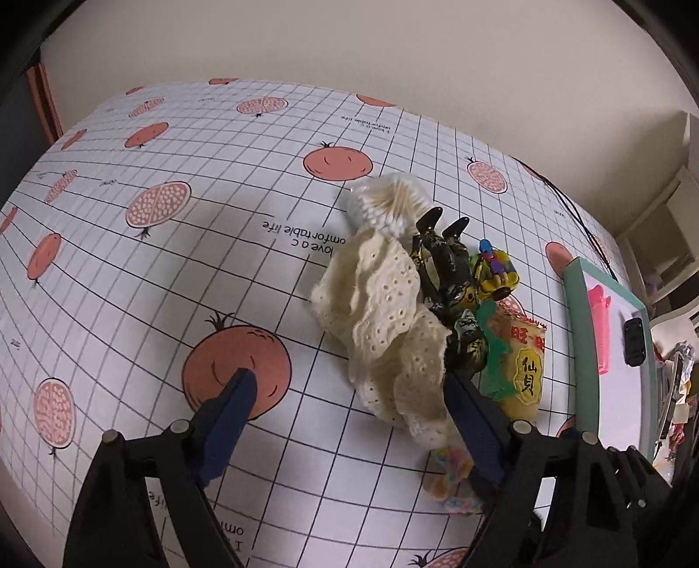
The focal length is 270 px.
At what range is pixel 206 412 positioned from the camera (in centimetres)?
7.1

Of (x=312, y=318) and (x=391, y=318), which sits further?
(x=312, y=318)

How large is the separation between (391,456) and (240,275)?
0.156 m

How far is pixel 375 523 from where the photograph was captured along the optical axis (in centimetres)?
12.2

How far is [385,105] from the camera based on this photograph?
0.334 metres

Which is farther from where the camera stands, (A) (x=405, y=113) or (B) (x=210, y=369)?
(A) (x=405, y=113)

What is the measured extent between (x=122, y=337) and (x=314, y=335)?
14.4cm

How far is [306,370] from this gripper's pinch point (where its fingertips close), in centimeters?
3.8

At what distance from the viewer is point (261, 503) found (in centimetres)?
11.8

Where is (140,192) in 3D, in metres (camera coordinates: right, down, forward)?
(-0.212, -0.110, 0.197)

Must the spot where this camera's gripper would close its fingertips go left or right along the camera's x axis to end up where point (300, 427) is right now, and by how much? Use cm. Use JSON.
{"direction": "left", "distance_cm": 2.7}

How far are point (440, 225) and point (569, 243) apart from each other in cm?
23.3

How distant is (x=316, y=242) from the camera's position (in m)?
0.199

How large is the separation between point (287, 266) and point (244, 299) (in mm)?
38

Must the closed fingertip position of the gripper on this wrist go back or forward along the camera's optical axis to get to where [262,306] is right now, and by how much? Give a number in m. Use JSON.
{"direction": "forward", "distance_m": 0.040}

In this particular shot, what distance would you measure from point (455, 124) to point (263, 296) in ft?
1.535

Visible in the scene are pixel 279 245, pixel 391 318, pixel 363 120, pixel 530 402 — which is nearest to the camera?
pixel 391 318

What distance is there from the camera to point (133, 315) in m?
0.150

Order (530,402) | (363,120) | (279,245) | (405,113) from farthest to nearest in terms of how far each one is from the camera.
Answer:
(405,113), (363,120), (279,245), (530,402)

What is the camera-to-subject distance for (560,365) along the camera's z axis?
0.623 ft

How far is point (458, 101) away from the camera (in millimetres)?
349

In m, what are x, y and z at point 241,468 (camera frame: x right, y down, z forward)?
(-0.062, 0.098, 0.126)

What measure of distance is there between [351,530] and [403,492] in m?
0.040

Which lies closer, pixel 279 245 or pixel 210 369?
pixel 210 369

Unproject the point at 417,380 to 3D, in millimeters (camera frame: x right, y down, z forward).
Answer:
(32, 37, 118)

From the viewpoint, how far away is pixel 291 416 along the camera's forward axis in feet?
0.475

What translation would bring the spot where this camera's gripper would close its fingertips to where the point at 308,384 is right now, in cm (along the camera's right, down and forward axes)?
(-2.3, 1.5, 2.5)
